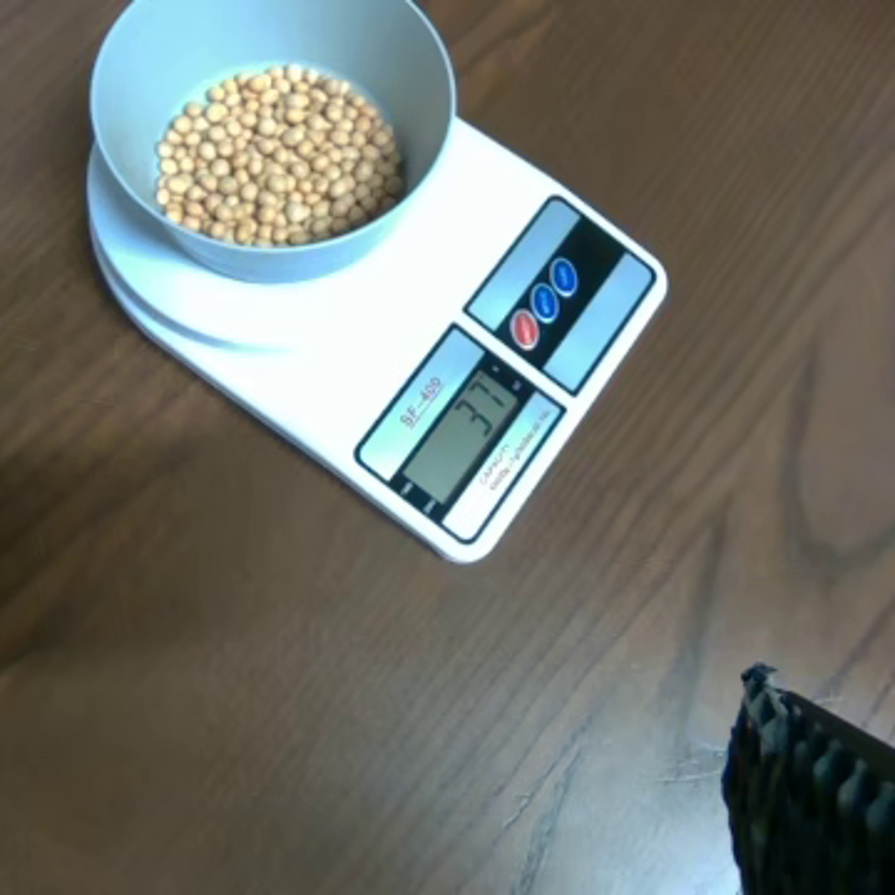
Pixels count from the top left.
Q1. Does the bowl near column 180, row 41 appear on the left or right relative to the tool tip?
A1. Left

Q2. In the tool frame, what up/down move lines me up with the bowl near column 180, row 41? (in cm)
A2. 7.7 cm up

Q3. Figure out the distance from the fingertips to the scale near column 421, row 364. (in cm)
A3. Around 22.4 cm

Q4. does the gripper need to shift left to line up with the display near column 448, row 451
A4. No

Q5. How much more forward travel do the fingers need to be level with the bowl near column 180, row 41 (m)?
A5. Around 0.257 m

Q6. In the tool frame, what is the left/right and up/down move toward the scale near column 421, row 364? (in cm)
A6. 2.4 cm to the right, then 3.5 cm down

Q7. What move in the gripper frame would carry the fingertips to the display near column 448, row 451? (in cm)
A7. 3.4 cm to the right, then 6.2 cm down, then 20.1 cm forward

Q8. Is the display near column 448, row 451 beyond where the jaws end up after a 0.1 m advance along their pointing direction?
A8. Yes

